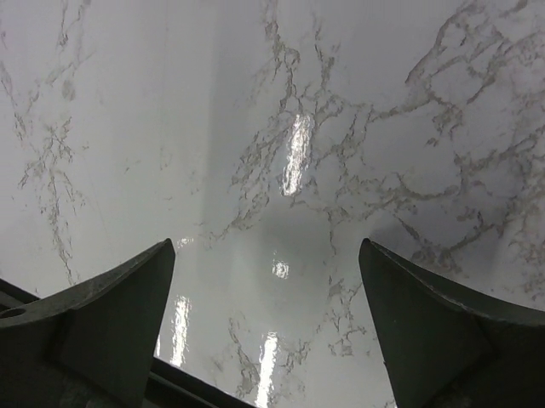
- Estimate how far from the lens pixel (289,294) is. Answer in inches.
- 6.8 inches
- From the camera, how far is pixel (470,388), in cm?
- 7.0 centimeters
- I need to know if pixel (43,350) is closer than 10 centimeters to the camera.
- yes
